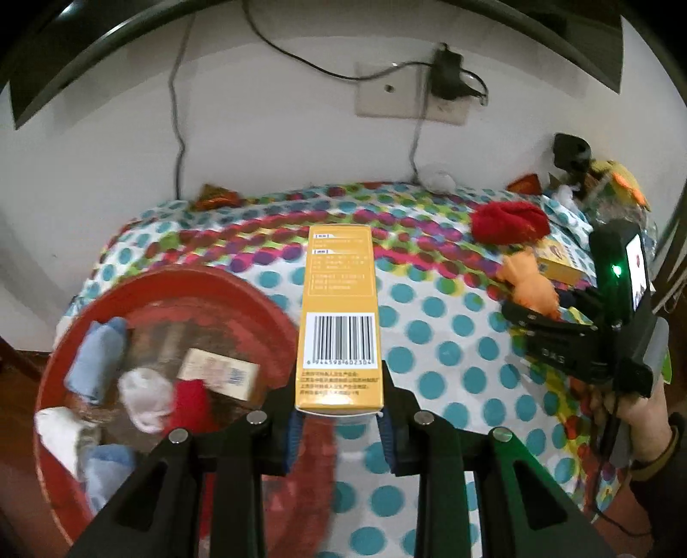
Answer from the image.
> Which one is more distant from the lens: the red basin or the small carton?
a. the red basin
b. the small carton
a.
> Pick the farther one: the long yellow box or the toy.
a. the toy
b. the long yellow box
a.
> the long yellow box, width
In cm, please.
3cm
